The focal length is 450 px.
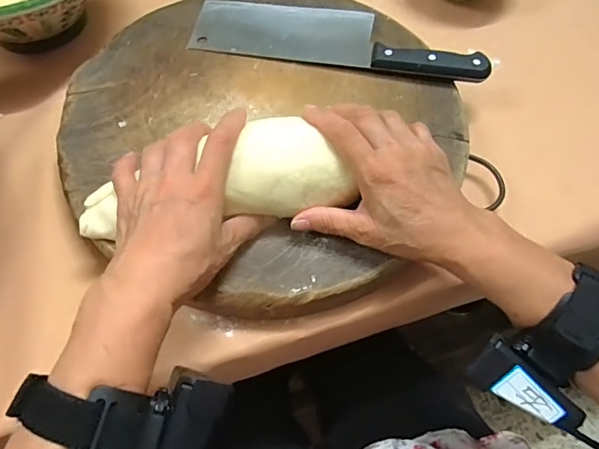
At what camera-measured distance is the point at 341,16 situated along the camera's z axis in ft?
1.48

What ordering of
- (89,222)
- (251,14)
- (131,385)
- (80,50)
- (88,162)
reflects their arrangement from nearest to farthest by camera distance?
(131,385), (89,222), (88,162), (251,14), (80,50)

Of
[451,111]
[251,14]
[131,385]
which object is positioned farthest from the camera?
[251,14]

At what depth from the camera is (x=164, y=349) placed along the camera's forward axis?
0.34 metres

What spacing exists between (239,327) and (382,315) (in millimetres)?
111

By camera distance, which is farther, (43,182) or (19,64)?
(19,64)

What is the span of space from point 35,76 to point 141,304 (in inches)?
14.35

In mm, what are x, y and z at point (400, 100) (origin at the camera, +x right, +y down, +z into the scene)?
(97, -118, 416)

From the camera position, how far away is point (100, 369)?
0.24m

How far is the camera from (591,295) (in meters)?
0.27

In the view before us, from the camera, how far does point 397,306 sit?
1.154ft

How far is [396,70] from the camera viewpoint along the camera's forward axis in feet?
1.38

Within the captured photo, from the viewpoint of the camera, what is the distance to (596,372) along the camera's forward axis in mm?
271

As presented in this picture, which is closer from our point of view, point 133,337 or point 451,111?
point 133,337

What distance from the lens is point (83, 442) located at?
0.22 m

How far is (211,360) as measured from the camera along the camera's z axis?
0.34 meters

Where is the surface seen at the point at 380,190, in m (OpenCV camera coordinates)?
(0.055, -0.024, 0.302)

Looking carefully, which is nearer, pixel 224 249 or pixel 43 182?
pixel 224 249

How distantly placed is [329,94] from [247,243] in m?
0.17

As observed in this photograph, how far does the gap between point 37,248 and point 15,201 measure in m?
0.05

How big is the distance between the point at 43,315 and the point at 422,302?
0.29 meters

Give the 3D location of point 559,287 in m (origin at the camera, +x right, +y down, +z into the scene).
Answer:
(0.163, 0.039, 0.281)

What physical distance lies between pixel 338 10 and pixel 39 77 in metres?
0.33
